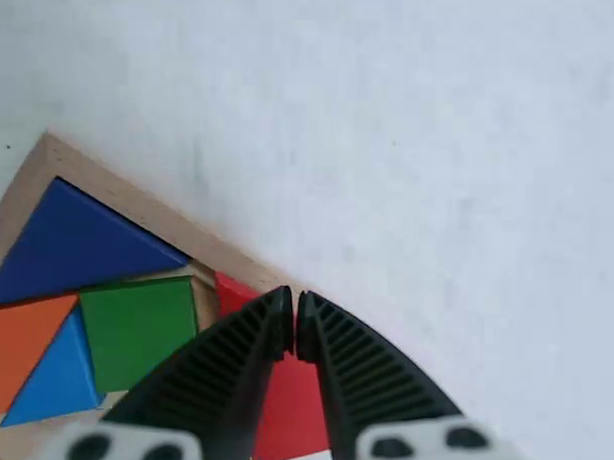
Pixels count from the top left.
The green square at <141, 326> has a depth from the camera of 0.153 m.
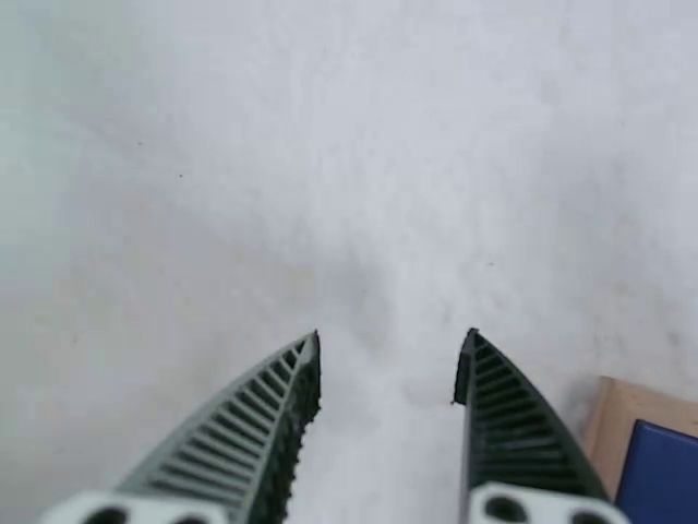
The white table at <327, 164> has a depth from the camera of 0.151 m.
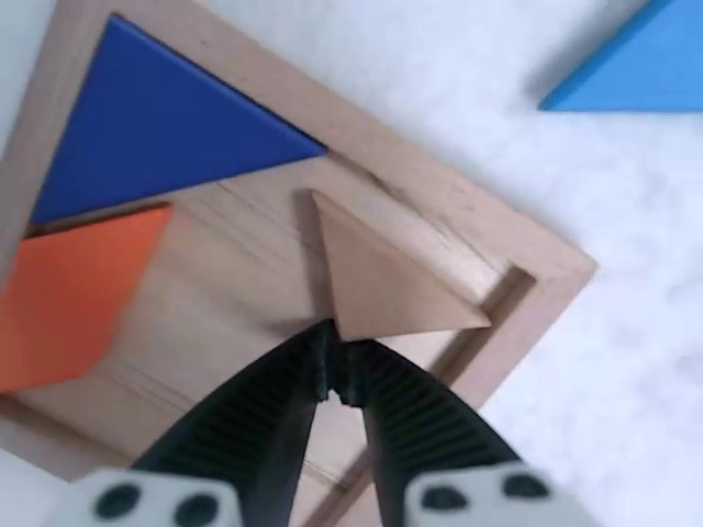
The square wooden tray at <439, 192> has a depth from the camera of 0.105 m.
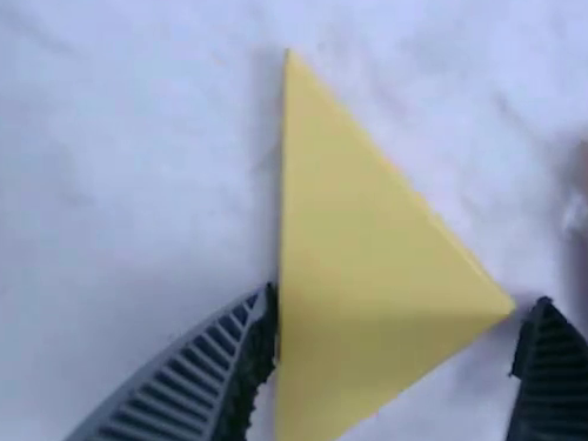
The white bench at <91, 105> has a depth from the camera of 0.104 m.
